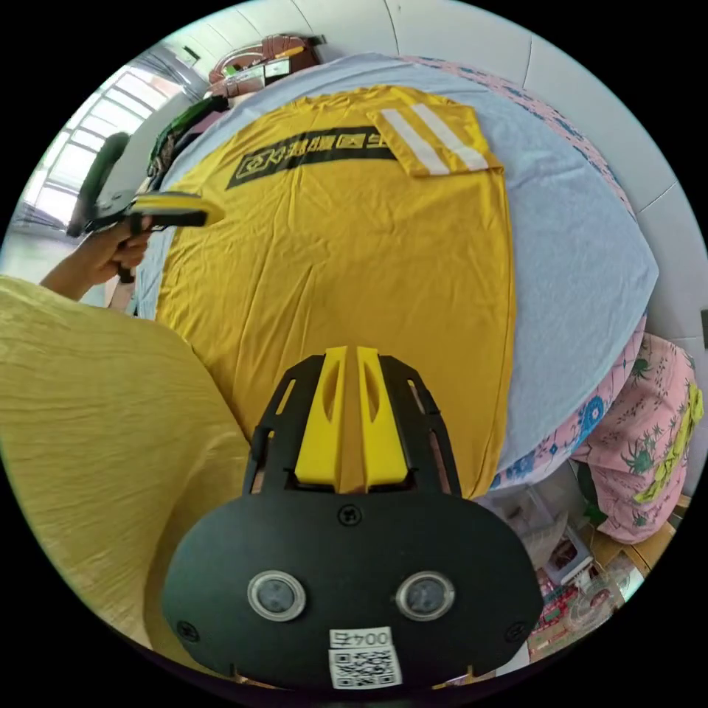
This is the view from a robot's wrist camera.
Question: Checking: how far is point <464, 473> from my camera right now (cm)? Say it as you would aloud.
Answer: Nineteen centimetres

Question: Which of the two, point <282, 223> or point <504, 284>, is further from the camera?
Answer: Point <282, 223>

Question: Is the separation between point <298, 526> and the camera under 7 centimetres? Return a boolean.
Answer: True

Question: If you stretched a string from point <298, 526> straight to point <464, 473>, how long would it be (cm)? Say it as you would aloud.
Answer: Twenty-two centimetres

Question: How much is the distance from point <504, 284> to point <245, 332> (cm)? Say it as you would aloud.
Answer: Thirty-two centimetres

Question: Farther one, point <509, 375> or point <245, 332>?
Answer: Point <245, 332>

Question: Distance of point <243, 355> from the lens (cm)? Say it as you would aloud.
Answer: Twenty-five centimetres

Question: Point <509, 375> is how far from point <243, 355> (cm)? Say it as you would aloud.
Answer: Thirty-two centimetres

